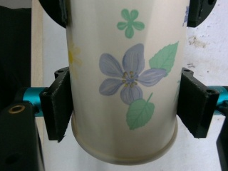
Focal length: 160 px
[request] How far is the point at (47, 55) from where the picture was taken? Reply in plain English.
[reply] About 6.3 inches.
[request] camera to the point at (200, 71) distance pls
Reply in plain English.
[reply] The camera is 7.0 inches from the point at (200, 71).
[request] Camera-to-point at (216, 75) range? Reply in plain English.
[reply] Approximately 7.1 inches.
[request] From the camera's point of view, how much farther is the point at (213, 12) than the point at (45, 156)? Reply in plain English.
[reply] 2.2 inches more distance.
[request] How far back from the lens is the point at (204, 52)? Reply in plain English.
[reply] I'd say 7.2 inches.
